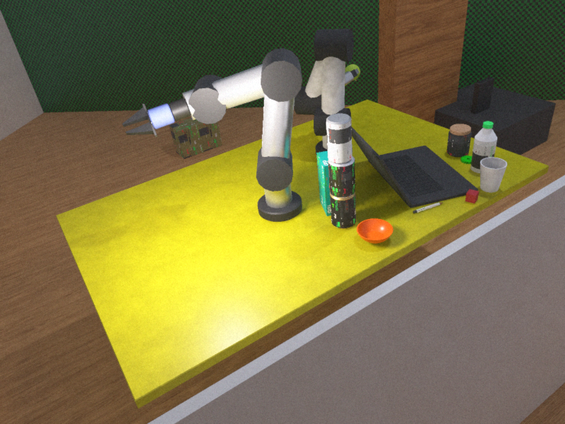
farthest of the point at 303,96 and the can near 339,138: the point at 303,96
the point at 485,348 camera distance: 1.00 m
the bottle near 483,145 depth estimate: 1.49 m
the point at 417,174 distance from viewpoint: 1.56 m
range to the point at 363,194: 1.51 m
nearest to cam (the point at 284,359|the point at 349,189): the point at 284,359
